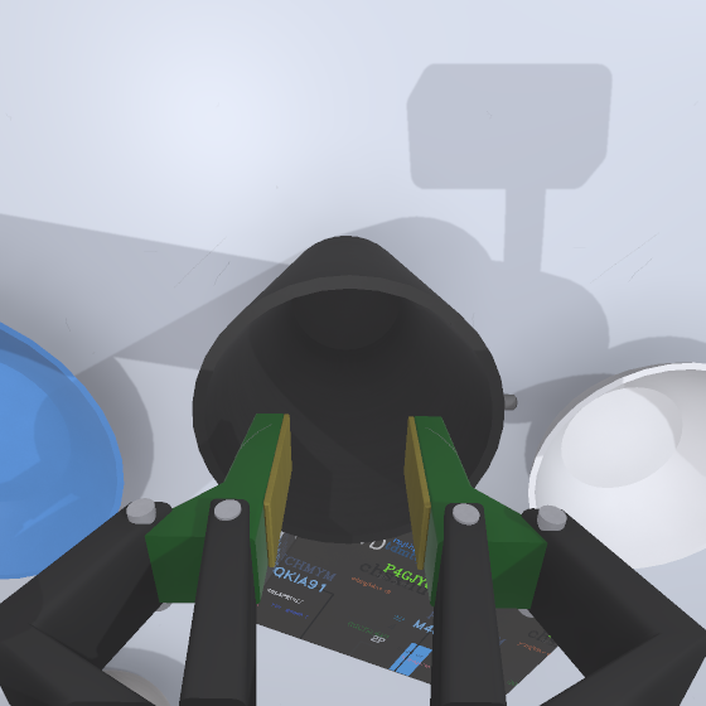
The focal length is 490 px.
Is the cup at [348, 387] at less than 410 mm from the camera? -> Yes.
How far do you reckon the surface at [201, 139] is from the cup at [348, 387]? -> Approx. 113 mm.
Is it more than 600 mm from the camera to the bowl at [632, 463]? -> No.
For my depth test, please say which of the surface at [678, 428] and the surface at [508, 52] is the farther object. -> The surface at [678, 428].
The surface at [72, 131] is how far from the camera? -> Approx. 189 mm.
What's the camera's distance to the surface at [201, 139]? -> Approx. 191 mm.
